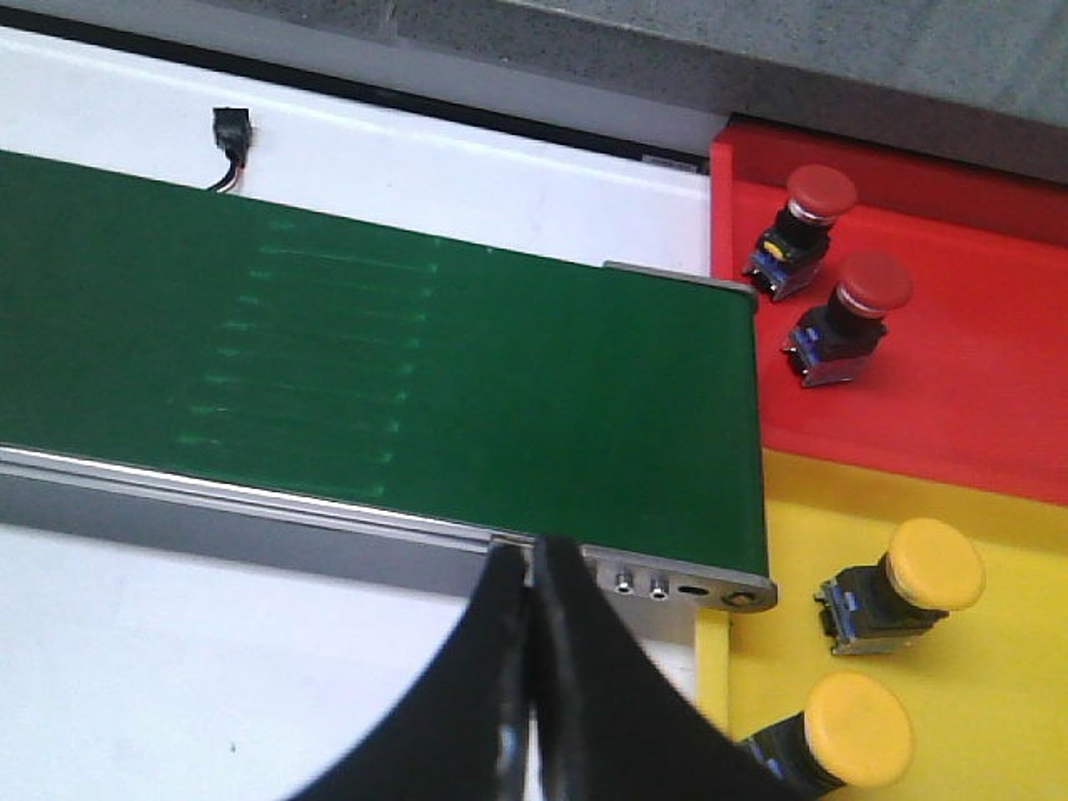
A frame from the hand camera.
Input: Which way does the red button at (x=821, y=191) have to go in the picture to reach the yellow tray at (x=980, y=683)? Up or down?
Output: down
Input: Does moving the red tray at (x=958, y=401) to where the yellow button at (x=858, y=730) is mean moving it farther from the camera or closer to the camera?
Output: closer
Input: would the yellow button at (x=858, y=730) travel farther from the camera or closer to it on its way to the red button at (x=821, y=191)?
Output: farther
Input: From this view, does the red button at (x=821, y=191) appear narrower than 2.7 in? Write 1 for yes and 0 for no.
Output: 1
Input: Picture-wise, does getting the red tray at (x=958, y=401) to the yellow button at (x=858, y=730) require moving it down or up?
Output: down
Input: State which way the red button at (x=821, y=191) must move sideways for it to be horizontally centred in the photo.
Output: left
